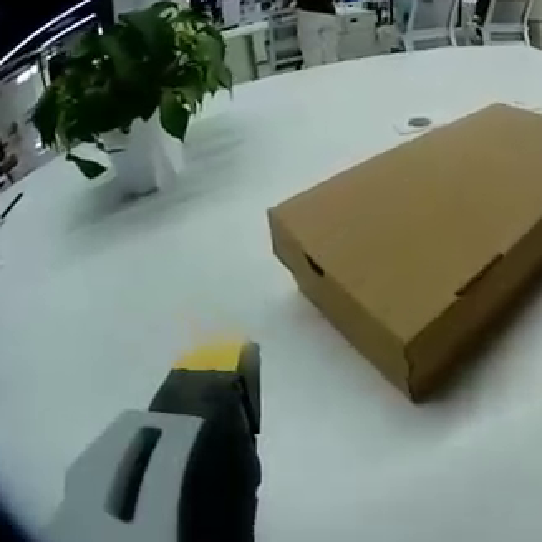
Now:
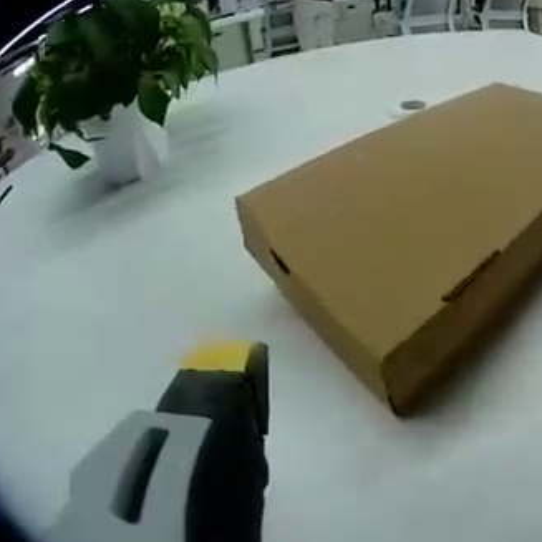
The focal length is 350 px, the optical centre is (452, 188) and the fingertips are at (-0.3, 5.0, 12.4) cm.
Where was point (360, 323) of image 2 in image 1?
[388, 314]
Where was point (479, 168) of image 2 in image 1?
[484, 183]
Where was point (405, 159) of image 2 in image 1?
[418, 176]
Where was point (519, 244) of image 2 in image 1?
[519, 249]
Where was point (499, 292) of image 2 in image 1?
[503, 290]
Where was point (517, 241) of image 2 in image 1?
[518, 246]
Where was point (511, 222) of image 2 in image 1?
[511, 230]
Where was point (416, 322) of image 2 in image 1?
[432, 314]
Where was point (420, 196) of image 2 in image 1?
[433, 208]
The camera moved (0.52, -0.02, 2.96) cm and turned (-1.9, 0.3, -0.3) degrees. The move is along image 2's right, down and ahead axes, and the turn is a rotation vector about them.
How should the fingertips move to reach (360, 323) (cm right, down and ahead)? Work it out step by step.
Same point in image 1: (388, 314)
Lens distortion: too large to triangulate
Depth ≈ 13.8 cm
Right of the camera ≈ -3.9 cm
Down from the camera ≈ 5.7 cm
Offset = (right, down, depth) - fingertips = (-3.9, 5.7, 13.8) - (-0.3, 5.0, 12.4) = (-3.6, 0.7, 1.4) cm
Between the fingers? maybe
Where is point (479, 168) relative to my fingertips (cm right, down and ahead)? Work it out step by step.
Same point in image 1: (484, 183)
Lens distortion: small
With the camera's turn undone = (484, 183) rotated by (1.9, -0.3, 0.3) degrees = (482, 172)
Parallax in y = 172 - 168 = 4 px, too small to triangulate
Depth ≈ 23.7 cm
Right of the camera = (x - centre x) * depth / focal length = (479 - 452) * 23.7 / 350 = 1.8 cm
Down from the camera = (y - centre y) * depth / focal length = (168 - 188) * 23.7 / 350 = -1.4 cm
Offset = (right, down, depth) - fingertips = (1.8, -1.4, 23.7) - (-0.3, 5.0, 12.4) = (2.1, -6.4, 11.3) cm
Between the fingers? no
